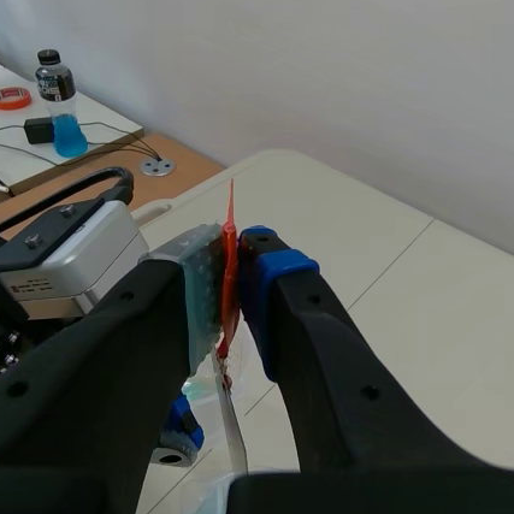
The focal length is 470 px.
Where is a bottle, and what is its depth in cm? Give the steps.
Location: (54, 76)
Edges: (48, 50), (71, 157)
Apparent size = √((71 − 48)² + (157 − 50)²) = 109 px
Actual size ≈ 23.1 cm
Distance from the camera = focal length × actual size ÷ apparent size = 470 × 23.1 ÷ 109 = 99.6 cm
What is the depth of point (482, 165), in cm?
67.7
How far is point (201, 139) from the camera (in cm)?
107.5
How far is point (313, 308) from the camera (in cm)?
8.9
